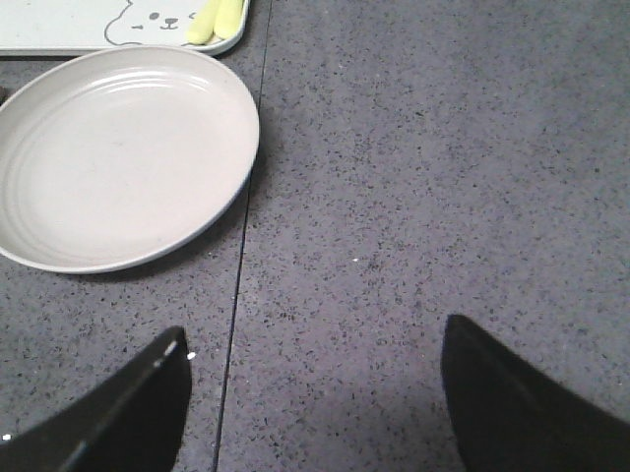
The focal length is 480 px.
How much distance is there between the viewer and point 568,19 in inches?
16.03

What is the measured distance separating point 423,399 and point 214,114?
0.25m

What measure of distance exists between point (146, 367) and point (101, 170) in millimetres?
293

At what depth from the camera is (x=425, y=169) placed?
1.084 ft

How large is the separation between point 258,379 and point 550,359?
0.507 feet

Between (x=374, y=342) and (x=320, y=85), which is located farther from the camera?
(x=320, y=85)

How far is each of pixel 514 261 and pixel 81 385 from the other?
25.6 centimetres

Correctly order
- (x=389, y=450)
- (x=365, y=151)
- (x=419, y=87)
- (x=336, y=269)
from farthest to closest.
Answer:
(x=419, y=87) > (x=365, y=151) > (x=336, y=269) > (x=389, y=450)

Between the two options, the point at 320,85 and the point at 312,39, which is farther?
the point at 312,39

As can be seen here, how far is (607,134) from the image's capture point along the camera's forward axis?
336 millimetres

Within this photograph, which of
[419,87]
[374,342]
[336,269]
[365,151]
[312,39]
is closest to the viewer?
[374,342]

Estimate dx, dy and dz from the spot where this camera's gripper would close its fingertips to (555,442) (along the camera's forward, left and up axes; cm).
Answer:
(-5.0, -3.2, 0.2)

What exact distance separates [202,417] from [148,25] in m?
0.36

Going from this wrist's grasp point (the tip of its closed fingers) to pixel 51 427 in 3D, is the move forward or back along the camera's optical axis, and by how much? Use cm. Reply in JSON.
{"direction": "back", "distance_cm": 4.3}

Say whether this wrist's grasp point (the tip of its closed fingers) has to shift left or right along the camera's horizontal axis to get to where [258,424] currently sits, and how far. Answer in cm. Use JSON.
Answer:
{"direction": "left", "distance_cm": 3.1}

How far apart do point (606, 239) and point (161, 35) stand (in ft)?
1.27

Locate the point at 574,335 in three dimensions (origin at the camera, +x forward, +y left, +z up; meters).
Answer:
(0.260, -0.137, -0.059)

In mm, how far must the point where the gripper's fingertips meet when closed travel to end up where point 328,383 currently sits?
148

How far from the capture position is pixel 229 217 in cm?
32.1

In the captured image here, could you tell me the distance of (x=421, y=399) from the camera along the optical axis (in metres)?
0.25

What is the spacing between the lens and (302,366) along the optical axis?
262 millimetres

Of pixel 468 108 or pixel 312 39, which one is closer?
pixel 468 108

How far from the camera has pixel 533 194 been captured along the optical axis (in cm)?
31.3

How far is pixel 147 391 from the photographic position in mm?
89

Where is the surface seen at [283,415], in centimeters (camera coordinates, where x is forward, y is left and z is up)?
(24.9, 1.8, -9.8)

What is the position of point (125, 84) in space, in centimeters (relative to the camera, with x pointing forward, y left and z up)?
(39.8, 15.8, 11.6)

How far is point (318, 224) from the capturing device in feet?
1.02
